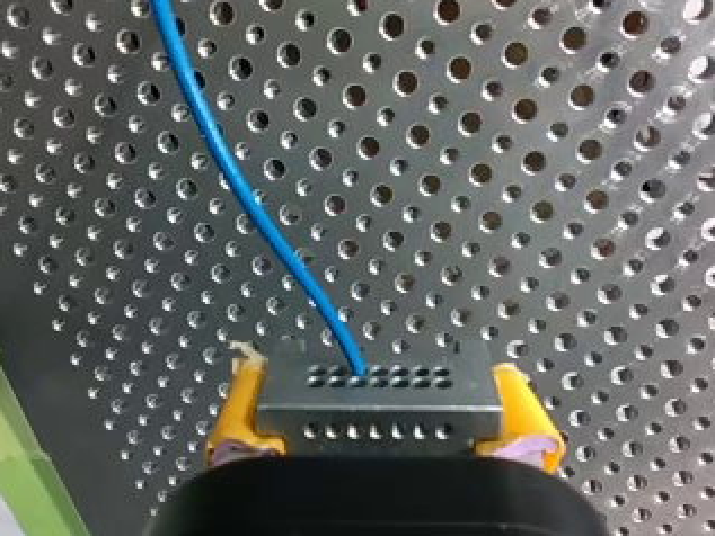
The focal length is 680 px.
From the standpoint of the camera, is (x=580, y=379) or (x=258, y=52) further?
(x=580, y=379)

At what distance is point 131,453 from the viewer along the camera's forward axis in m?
0.358

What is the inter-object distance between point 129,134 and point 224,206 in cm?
4.7

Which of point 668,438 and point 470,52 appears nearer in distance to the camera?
point 470,52

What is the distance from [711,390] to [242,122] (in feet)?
0.732

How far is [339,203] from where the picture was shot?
28.3cm

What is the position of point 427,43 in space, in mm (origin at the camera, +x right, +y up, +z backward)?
(25, 81, -249)

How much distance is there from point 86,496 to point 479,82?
304 mm

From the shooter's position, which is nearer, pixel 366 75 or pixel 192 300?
pixel 366 75

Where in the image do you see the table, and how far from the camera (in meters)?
[623, 167], 0.254 meters

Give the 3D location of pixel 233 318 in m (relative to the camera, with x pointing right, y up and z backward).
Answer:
(-0.057, -0.023, -0.311)

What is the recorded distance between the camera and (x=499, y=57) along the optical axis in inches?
9.58

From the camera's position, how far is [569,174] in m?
0.258

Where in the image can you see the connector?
(375, 386)

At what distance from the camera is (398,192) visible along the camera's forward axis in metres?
0.271

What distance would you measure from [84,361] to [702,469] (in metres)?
0.294

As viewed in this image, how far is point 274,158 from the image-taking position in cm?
27.4

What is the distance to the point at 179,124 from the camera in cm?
27.5

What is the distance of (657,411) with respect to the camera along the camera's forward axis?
0.958 ft
